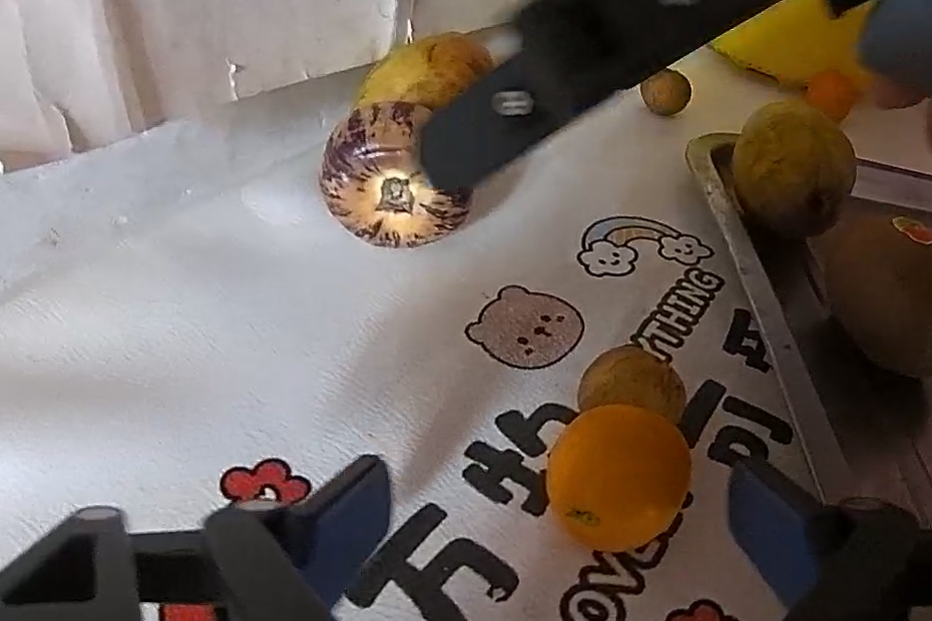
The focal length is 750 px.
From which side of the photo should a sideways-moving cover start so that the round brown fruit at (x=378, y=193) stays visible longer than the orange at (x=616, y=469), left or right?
right
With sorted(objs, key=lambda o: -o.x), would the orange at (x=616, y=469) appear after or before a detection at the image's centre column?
before
